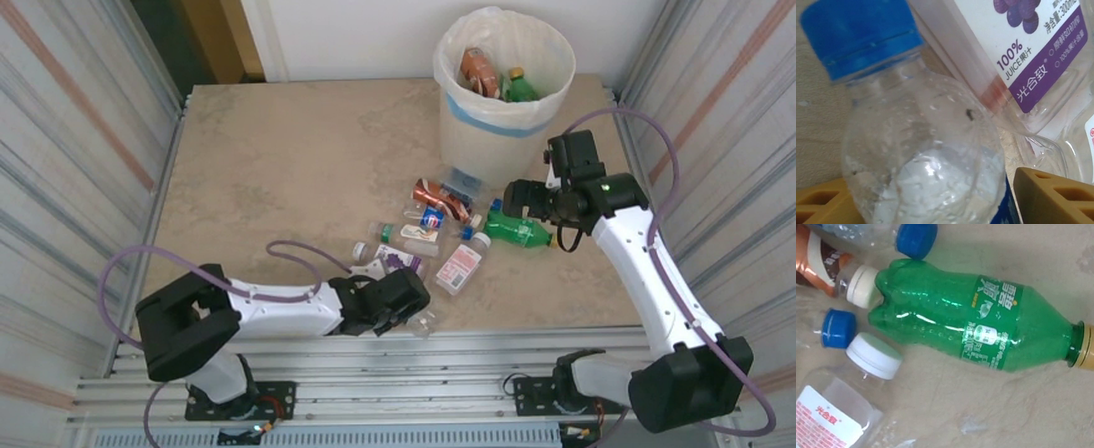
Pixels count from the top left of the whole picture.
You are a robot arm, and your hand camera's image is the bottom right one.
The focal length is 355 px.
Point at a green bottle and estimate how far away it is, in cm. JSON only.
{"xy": [975, 324], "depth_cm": 22.3}
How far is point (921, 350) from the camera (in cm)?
28.9
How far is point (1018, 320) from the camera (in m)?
0.221
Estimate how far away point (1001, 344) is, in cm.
22.2
